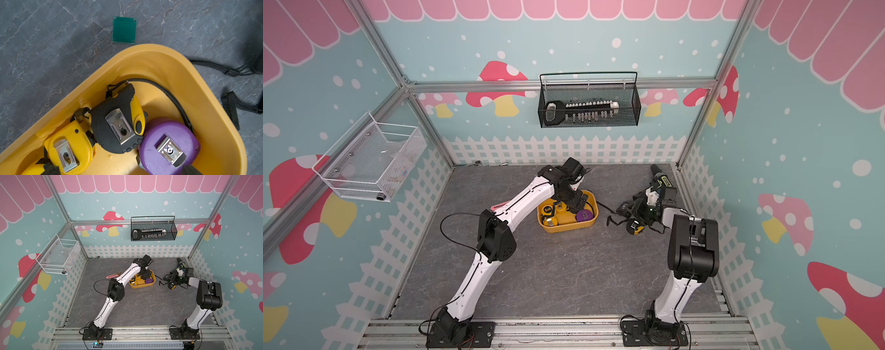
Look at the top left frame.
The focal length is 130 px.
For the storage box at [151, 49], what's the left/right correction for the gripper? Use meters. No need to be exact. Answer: Right 0.03 meters
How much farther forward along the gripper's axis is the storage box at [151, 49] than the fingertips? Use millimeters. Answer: Roughly 48 millimeters
